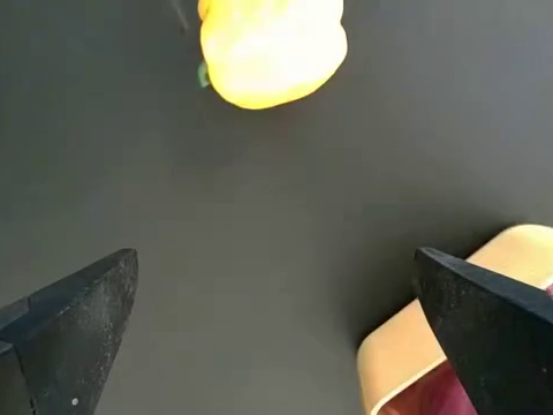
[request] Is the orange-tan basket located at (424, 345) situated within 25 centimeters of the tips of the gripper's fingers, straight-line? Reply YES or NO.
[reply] YES
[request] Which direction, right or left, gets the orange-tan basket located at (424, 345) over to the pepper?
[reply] left
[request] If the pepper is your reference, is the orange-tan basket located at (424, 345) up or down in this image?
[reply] down
